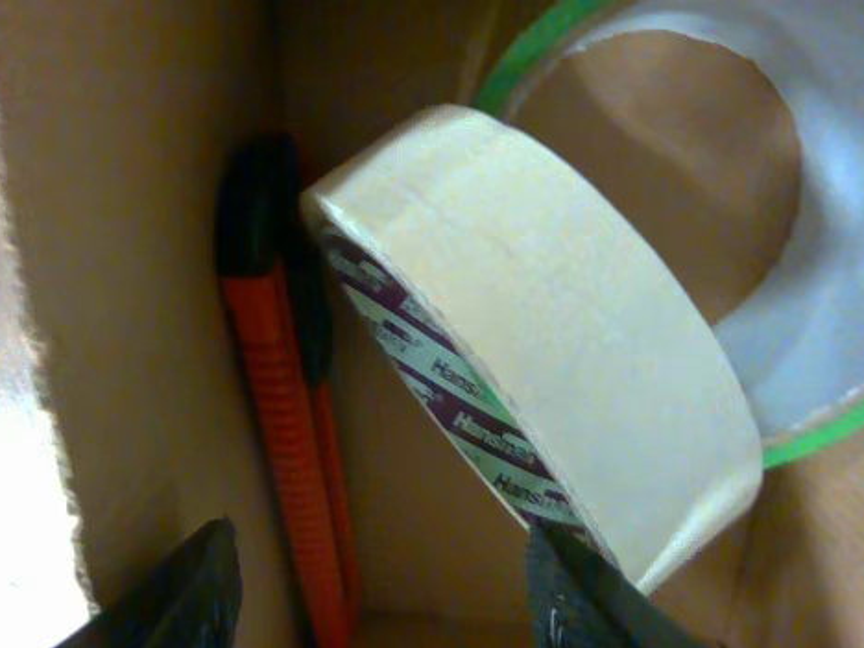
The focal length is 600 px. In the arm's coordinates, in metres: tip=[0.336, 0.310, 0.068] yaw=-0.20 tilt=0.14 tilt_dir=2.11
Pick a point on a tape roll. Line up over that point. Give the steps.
Tape roll: pixel (626, 381)
Going straight down, the gripper lands at: (412, 370)
Gap right in the picture ≈ 0.035 m
Gap up in the picture ≈ 0.029 m
Picture right, in the arm's axes = (cos(yaw), sin(yaw)) = (cos(-0.20), sin(-0.20)) = (0.980, -0.199)
Picture up, in the arm's axes = (-sin(yaw), cos(yaw)) = (0.199, 0.980)
Move = gap right × picture right + gap up × picture up = 0.035 × (0.980, -0.199) + 0.029 × (0.199, 0.980) = (0.040, 0.021) m
Goal = tip + move = (0.336, 0.310) + (0.040, 0.021) = (0.376, 0.331) m
Distance to move = √(0.040² + 0.021²) = 0.045 m
Lined up to begin with (within 0.02 m)? 0.045 ≥ 0.02, so no
